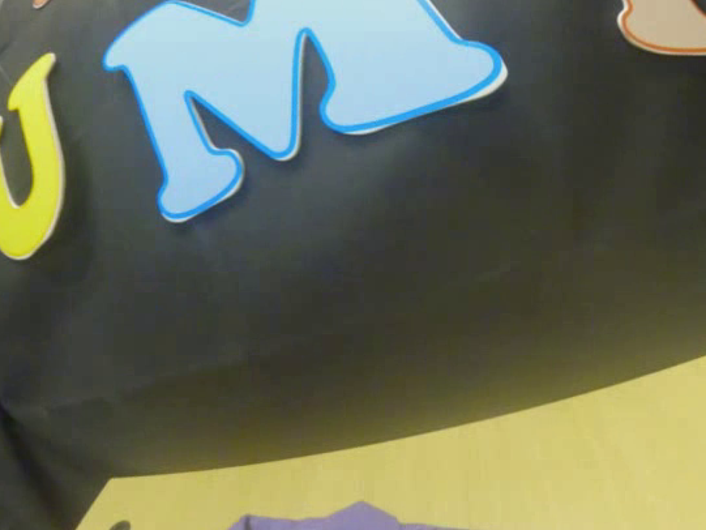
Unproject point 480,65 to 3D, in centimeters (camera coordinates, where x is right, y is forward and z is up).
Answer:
(9.4, 29.2, 18.8)

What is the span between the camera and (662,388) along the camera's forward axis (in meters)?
0.34

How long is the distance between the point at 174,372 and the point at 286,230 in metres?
0.26

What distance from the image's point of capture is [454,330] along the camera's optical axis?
38.3cm

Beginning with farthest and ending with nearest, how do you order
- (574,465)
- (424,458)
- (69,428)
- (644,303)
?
(69,428), (424,458), (644,303), (574,465)

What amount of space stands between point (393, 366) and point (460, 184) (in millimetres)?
211

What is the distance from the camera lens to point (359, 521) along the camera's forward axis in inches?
12.70

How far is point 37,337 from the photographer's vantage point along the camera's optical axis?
1.738 ft

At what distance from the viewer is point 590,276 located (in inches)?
13.49

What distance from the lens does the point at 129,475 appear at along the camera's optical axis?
57.9 centimetres

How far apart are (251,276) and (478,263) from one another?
0.22 m

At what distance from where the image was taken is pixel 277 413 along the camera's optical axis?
45.9 centimetres

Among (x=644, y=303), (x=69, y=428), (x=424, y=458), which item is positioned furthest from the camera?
(x=69, y=428)

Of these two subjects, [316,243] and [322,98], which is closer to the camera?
[322,98]

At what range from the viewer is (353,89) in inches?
12.71

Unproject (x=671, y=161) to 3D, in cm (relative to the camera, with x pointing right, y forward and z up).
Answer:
(28.1, 29.4, 13.0)

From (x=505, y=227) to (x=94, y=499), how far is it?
2.934 ft

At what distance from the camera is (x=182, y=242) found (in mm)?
417

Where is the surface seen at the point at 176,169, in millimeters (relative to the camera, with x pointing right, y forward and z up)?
(-178, 396, 119)

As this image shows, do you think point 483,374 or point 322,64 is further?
point 483,374

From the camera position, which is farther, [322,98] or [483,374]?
[483,374]

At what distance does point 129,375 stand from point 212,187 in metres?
0.32

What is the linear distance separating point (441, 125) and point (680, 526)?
0.41m
